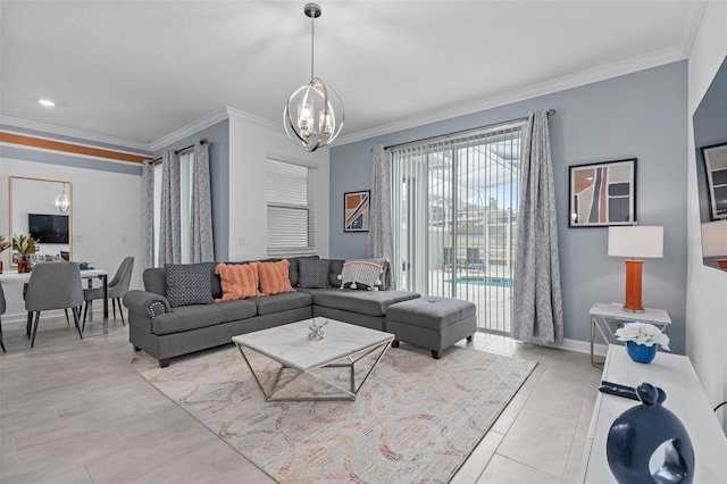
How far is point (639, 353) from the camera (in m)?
1.962
